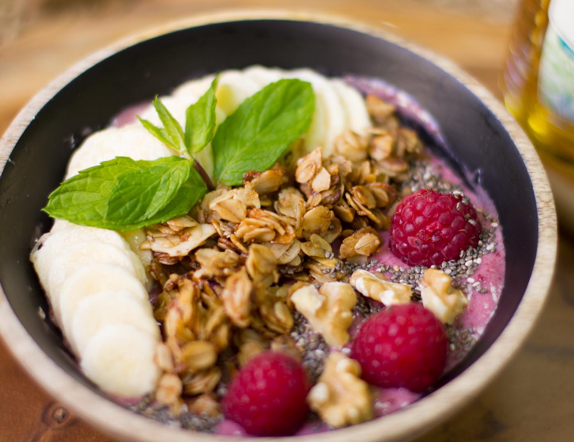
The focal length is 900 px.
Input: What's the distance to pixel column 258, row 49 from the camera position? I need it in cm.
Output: 29 cm
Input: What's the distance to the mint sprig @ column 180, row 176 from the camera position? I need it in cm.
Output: 23 cm
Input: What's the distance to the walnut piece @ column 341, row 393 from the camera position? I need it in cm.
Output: 20 cm
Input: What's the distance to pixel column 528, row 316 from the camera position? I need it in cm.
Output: 20 cm
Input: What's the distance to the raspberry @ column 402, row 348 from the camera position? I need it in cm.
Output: 20 cm
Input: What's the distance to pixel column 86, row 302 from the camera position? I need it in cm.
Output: 21 cm
